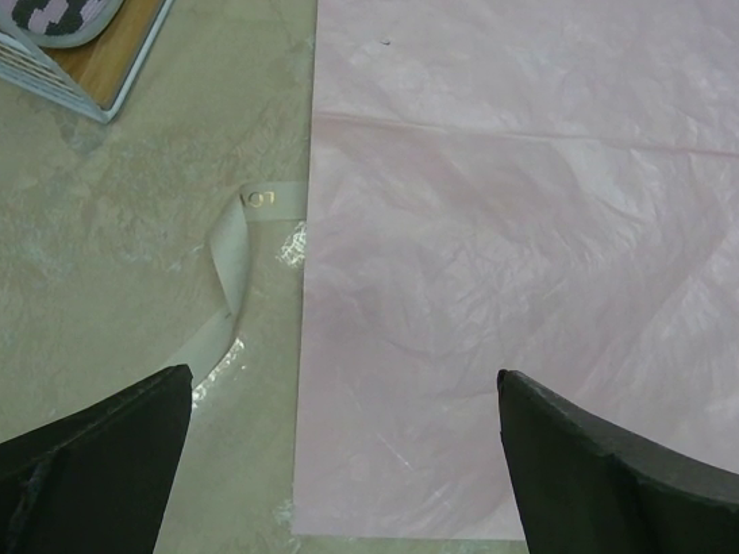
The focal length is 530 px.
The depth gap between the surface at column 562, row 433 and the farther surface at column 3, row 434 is 213 mm.
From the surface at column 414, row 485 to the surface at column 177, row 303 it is 189 mm.
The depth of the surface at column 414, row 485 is 332 mm.
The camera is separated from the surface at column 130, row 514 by 108 mm.
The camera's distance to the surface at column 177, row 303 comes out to 328 mm.
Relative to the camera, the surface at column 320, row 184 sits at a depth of 339 mm.
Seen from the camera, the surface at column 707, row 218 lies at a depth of 367 mm.
